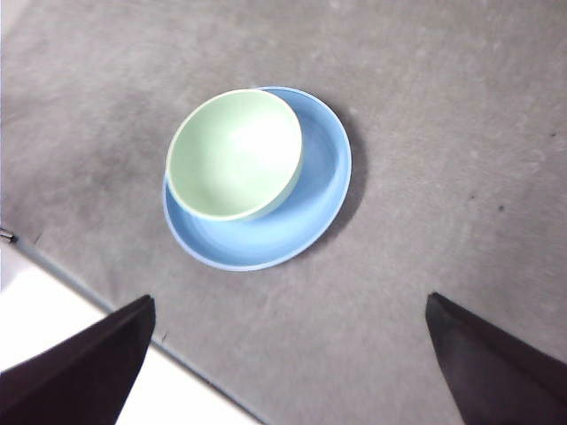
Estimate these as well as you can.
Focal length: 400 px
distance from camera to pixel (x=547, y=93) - 36.0 centimeters
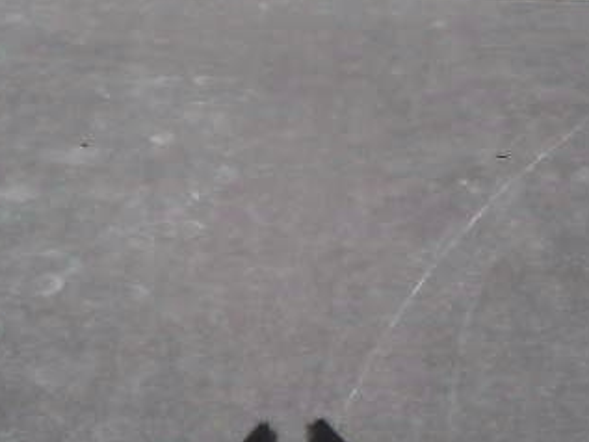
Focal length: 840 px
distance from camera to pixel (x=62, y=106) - 48.9 centimeters
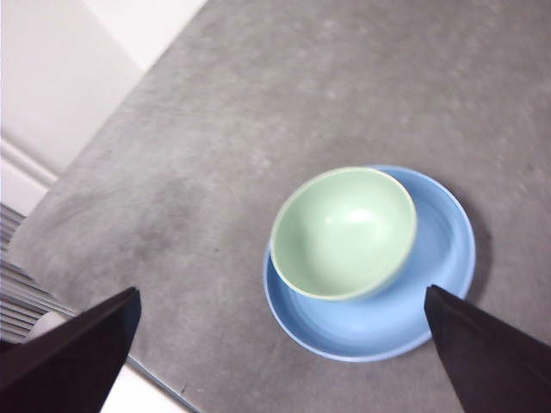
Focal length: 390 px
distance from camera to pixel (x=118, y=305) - 10.9 centimeters
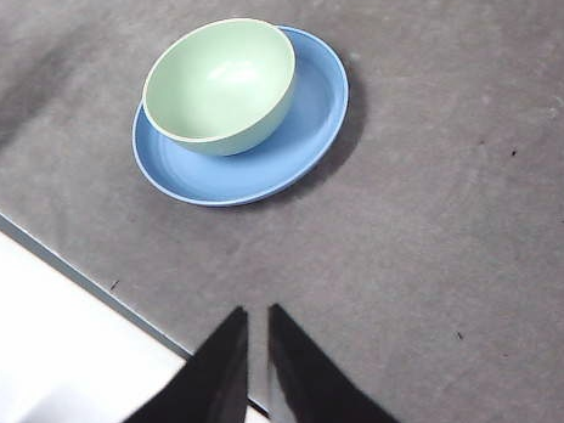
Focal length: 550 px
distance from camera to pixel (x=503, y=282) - 37.6 centimeters
